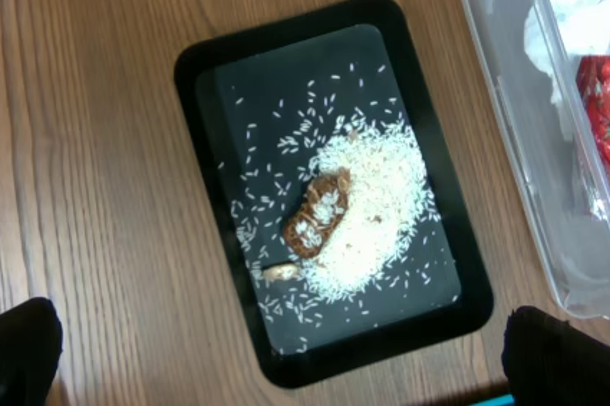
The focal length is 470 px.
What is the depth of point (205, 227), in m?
0.391
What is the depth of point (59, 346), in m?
0.098
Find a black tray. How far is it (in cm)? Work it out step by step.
Location: (246, 71)
Edges: (280, 21), (384, 357)
Span in the image = sqrt((384 - 280)**2 + (357 - 21)**2) = 352 px
Physical span ~ 28.7 cm
Distance = focal length * physical span / span in the image = 470 * 28.7 / 352 = 38.3 cm
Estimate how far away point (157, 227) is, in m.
0.390
